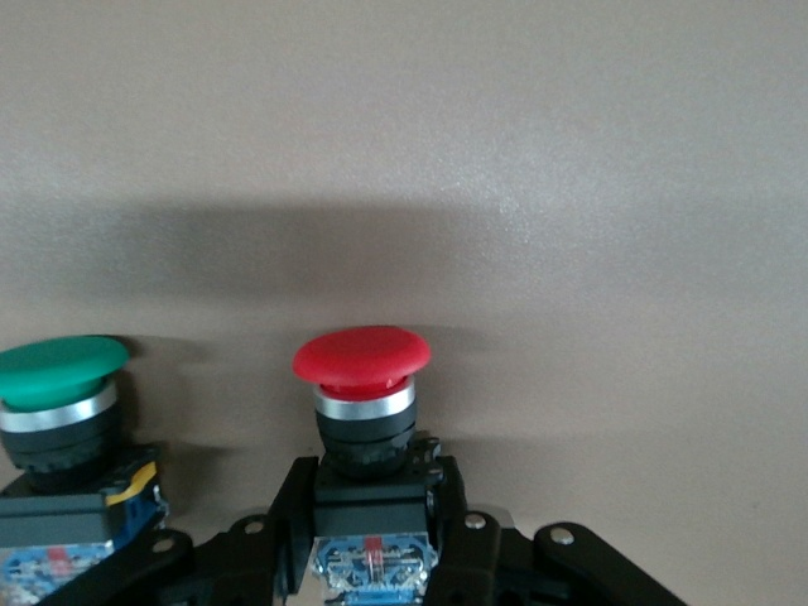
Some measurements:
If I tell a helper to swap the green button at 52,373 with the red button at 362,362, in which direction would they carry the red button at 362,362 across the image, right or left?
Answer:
Left
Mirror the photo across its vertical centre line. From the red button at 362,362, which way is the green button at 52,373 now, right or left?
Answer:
Right
